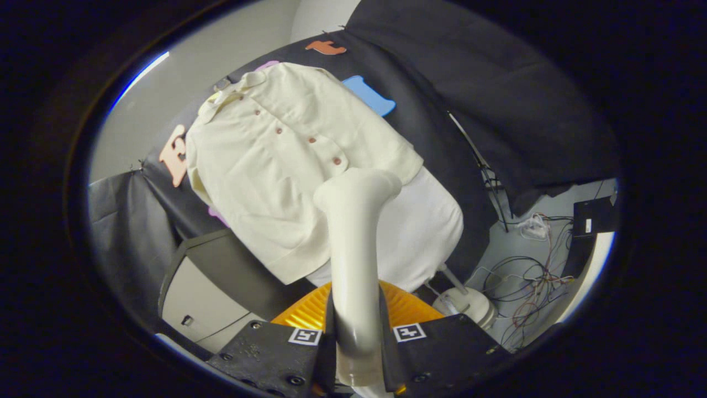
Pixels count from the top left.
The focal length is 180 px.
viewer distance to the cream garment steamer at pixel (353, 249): 122 mm
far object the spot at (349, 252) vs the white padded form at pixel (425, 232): the white padded form at pixel (425, 232)
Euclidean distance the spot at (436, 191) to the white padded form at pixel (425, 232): 93 mm
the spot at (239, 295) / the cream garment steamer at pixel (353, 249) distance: 230 mm
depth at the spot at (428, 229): 323 mm
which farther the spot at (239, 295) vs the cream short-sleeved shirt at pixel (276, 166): the cream short-sleeved shirt at pixel (276, 166)
